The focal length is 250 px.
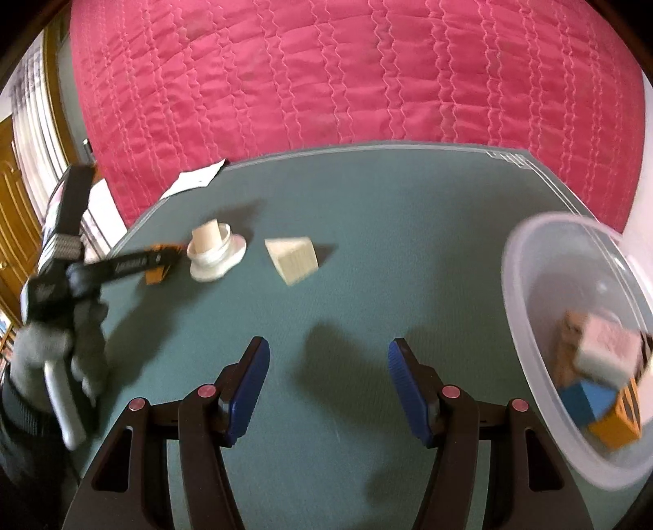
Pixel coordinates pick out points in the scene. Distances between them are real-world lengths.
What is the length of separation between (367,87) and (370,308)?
0.409 meters

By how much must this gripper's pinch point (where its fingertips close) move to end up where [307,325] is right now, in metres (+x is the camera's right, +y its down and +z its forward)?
(-0.014, -0.004, 0.035)

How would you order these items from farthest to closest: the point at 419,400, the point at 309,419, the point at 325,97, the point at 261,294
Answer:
the point at 325,97 > the point at 261,294 > the point at 309,419 > the point at 419,400

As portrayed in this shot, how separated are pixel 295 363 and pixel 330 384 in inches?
1.02

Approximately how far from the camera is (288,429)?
11.7cm

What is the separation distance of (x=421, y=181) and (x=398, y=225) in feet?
0.333

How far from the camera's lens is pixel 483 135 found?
1.182ft

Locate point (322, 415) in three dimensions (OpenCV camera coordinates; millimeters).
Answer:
(-3, 74, 120)

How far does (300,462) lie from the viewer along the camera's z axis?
10.2 cm

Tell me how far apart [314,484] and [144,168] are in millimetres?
784

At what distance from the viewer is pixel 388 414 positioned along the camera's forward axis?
11.4 centimetres

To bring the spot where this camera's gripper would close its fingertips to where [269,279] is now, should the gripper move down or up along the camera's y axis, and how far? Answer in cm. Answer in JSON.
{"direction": "up", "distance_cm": 3.4}

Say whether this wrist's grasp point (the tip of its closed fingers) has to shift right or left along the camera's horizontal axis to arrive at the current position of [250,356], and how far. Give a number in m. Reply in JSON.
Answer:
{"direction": "left", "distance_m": 0.032}

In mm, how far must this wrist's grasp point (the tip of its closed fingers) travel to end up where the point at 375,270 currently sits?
80

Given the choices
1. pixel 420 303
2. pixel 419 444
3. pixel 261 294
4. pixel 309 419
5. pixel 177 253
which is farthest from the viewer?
pixel 177 253

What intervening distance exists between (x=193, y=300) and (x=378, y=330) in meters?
0.160

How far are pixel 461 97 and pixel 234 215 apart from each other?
0.440 m

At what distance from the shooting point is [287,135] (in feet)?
1.445

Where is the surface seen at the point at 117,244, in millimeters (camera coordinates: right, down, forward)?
(-401, -62, 354)

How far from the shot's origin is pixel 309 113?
0.405 metres

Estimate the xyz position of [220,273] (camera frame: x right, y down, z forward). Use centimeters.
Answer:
(-9.9, -0.2, 21.9)

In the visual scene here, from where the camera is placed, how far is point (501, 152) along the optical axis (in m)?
0.334

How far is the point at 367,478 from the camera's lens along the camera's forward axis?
92 mm

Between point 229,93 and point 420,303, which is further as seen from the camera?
point 229,93

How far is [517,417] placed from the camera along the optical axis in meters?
0.053

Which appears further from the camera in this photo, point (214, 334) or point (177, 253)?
point (177, 253)

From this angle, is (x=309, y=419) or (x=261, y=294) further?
(x=261, y=294)
